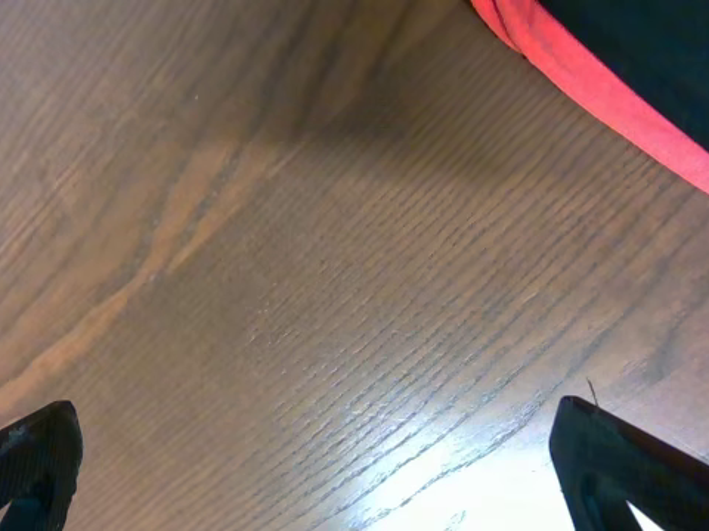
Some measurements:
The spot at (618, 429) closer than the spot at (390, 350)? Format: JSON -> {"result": true}
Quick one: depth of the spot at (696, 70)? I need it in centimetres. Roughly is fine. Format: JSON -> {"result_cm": 20}
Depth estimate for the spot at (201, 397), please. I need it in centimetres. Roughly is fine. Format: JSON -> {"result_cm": 25}
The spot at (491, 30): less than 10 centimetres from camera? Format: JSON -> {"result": false}
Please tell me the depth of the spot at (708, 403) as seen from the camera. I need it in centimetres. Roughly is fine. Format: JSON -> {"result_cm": 21}
